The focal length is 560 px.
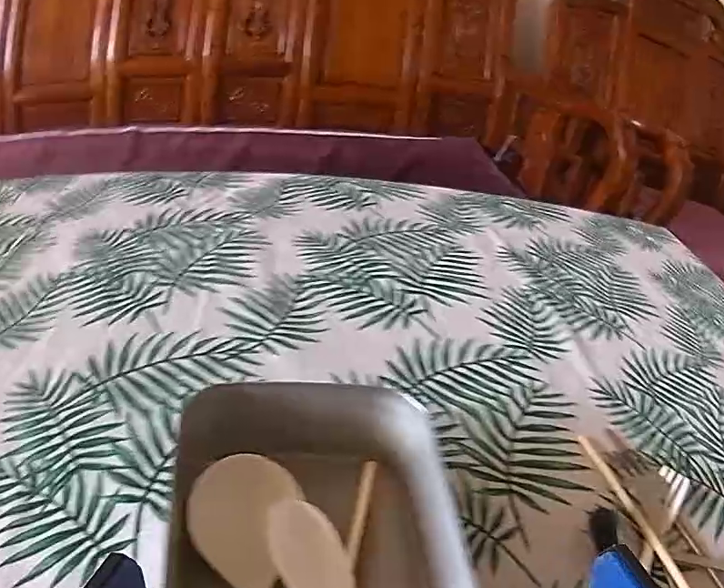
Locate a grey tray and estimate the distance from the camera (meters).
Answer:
(467, 581), 0.196 meters

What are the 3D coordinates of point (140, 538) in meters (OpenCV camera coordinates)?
(-0.110, 0.115, 0.238)

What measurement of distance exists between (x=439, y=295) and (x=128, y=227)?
295 mm

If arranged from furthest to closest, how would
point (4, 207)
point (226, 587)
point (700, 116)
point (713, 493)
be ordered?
point (700, 116) > point (4, 207) > point (713, 493) > point (226, 587)

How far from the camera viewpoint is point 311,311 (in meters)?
0.421

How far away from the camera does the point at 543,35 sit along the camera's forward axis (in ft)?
4.193

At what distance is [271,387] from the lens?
0.887ft

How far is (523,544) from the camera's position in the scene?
0.269m

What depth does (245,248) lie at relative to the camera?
490mm

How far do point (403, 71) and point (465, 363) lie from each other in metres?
1.002

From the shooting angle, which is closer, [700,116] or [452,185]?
[452,185]

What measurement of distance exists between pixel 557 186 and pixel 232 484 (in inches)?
35.62

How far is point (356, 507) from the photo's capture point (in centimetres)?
26.9

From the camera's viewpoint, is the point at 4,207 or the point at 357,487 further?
the point at 4,207

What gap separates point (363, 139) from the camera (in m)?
1.174

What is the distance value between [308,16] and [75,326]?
3.335 feet

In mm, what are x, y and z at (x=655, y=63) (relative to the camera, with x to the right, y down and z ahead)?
(779, -666, 1290)

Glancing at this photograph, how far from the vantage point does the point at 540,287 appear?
0.516m
